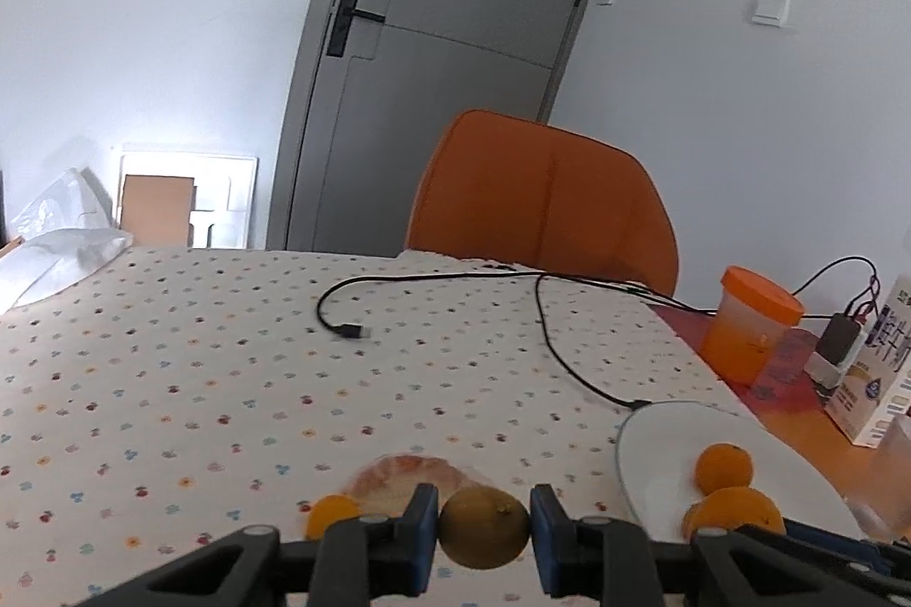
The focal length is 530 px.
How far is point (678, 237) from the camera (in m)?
1.21
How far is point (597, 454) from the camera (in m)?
0.36
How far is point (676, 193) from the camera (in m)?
1.20
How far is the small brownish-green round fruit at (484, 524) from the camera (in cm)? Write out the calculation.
Physical size ≈ 2.2 cm
Edges: (484, 486), (484, 569)
Size in the image = 569 - 486 = 83 px
Distance from the camera = focal length · physical size / size in the image = 530 · 2.2 / 83 = 14.0 cm
